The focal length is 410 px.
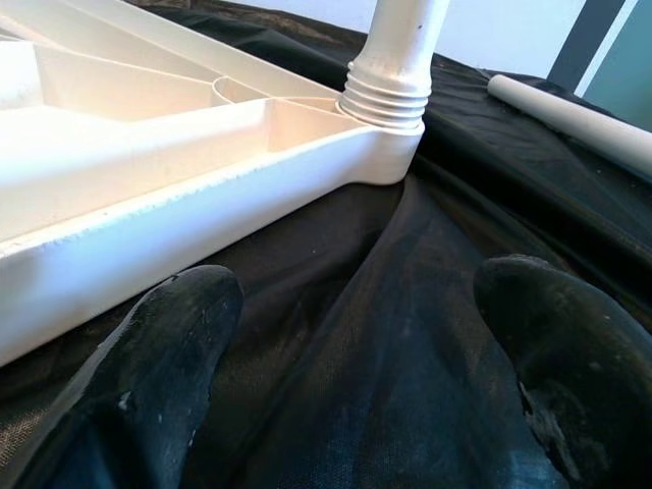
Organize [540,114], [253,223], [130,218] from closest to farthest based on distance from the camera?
[130,218] < [253,223] < [540,114]

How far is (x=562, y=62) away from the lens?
30.69 inches

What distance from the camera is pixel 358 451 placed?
107mm

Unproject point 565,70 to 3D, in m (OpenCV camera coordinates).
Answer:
(0.465, -0.328, 0.788)

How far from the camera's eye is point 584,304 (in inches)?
2.71

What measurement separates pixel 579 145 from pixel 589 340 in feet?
1.34

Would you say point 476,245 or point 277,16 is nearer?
point 476,245

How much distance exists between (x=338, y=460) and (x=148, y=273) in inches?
3.20

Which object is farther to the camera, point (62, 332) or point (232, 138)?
point (232, 138)

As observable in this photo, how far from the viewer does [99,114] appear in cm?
23.9

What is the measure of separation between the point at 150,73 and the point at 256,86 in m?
0.06

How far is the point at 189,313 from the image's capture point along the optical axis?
0.07 metres

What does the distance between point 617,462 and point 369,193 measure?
0.19 meters

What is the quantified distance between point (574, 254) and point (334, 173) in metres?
0.14

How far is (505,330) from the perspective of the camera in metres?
0.09

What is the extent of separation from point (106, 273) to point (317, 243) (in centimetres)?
9.0

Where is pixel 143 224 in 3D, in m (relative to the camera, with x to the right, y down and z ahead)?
(-0.052, -0.004, 0.116)

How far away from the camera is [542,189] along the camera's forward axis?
0.23 m

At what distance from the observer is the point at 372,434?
112 millimetres

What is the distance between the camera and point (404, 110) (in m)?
0.22

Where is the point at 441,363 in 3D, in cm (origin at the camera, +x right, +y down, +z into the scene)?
(3.9, 4.2, 13.8)

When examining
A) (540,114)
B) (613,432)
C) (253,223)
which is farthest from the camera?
(540,114)
